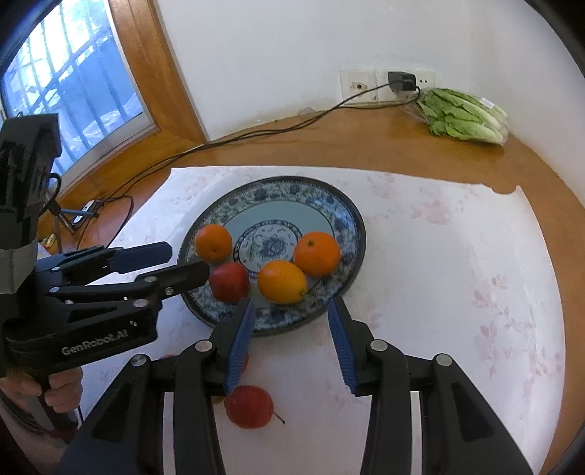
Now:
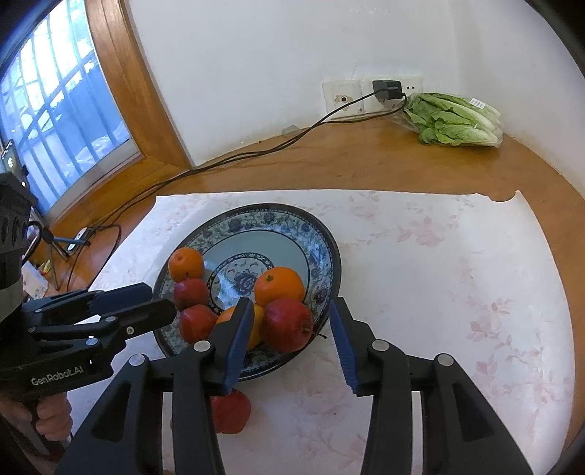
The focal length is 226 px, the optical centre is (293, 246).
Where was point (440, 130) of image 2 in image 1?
[450, 124]
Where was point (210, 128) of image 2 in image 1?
[227, 105]
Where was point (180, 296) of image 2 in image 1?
[211, 258]
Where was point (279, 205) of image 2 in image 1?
[303, 178]
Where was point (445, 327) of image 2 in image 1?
[452, 293]
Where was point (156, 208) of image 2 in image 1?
[171, 179]
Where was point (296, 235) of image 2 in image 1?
[321, 206]
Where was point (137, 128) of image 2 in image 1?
[154, 102]
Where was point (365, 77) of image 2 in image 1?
[380, 68]
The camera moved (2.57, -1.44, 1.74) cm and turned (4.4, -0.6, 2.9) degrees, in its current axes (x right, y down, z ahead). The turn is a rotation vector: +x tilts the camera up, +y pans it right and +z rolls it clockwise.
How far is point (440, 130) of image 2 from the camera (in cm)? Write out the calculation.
Same point in image 1: (450, 124)
Lens distortion: too large to triangulate
Depth by eye: about 29.2 cm
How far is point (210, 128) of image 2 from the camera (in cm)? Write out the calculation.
Same point in image 1: (227, 105)
Lens distortion: too large to triangulate
Depth by eye: about 41.7 cm
